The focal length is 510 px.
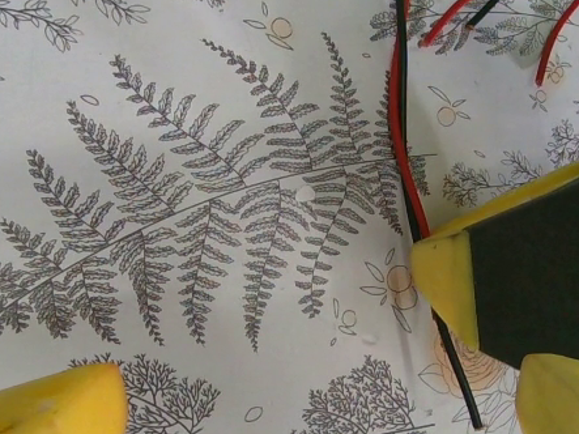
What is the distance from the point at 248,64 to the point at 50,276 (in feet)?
0.297

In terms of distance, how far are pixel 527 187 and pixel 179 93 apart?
121 millimetres

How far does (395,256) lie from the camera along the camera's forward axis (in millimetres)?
189

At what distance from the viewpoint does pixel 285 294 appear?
0.572ft

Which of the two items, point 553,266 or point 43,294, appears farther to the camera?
point 43,294

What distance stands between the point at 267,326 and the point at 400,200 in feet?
0.221

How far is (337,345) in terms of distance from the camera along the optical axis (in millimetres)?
181

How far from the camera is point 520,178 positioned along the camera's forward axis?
0.210m

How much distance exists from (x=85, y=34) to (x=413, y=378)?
0.163 m

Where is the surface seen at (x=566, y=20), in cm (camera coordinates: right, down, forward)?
(12.4, -8.8, 21.7)

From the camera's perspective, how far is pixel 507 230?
0.133 meters

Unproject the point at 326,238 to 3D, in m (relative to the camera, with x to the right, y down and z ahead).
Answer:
(0.013, 0.007, 0.180)

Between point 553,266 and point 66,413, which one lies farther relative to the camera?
point 553,266

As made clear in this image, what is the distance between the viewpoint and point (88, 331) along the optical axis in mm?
154

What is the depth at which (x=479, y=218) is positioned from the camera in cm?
17.4

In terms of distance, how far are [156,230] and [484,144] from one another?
5.23 inches

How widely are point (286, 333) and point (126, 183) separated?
0.072 metres

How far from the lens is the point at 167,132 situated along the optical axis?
16.2cm

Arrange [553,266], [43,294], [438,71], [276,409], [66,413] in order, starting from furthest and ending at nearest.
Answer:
[438,71] → [276,409] → [43,294] → [553,266] → [66,413]

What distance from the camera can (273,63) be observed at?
6.84 inches

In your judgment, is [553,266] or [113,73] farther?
[113,73]

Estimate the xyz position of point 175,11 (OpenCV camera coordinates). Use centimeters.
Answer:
(-3.6, -6.6, 16.3)

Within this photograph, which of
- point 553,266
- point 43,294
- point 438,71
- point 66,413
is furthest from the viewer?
point 438,71
